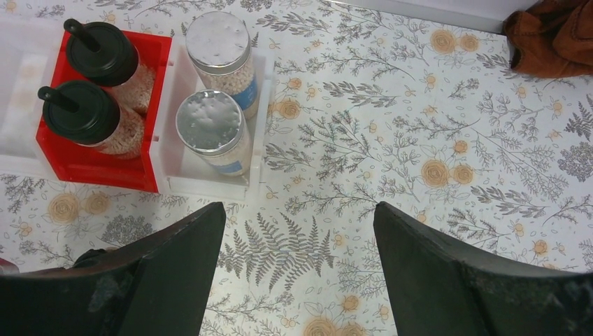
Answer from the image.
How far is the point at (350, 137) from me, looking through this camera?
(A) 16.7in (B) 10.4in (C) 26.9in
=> A
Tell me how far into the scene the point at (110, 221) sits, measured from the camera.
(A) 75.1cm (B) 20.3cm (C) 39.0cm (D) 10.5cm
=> C
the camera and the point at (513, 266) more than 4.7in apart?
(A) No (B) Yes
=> A
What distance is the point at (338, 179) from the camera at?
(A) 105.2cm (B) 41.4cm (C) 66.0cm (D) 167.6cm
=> B
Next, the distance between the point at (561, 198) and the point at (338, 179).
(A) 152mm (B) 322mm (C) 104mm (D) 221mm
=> B
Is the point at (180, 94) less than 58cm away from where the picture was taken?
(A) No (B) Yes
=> B
